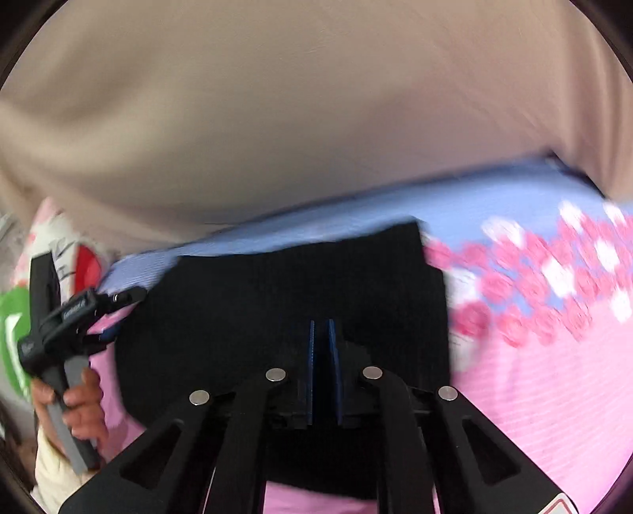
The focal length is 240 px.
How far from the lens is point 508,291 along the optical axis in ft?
0.52

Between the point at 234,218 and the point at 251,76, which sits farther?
the point at 234,218

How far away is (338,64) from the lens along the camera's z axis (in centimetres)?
9.8

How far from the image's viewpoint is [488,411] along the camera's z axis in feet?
0.37

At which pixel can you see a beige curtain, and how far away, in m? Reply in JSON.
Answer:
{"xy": [317, 119], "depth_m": 0.134}

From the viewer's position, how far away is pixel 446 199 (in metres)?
0.23

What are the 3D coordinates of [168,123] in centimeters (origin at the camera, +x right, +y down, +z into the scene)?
(-10.6, -10.0, 12.7)

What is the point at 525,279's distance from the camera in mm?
153

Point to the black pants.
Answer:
[285,293]

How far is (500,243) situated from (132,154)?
1.116 ft

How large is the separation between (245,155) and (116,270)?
57.5 cm

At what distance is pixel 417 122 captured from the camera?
0.13 meters

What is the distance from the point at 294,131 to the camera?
14.3 centimetres

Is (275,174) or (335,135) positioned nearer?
(335,135)

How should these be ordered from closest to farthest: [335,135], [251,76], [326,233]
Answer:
[251,76] → [335,135] → [326,233]

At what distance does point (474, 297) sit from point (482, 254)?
0.05 m

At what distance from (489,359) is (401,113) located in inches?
7.09

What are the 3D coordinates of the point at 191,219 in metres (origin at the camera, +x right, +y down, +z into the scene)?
(-0.162, -0.058, 0.280)

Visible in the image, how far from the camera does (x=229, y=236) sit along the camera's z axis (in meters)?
0.34
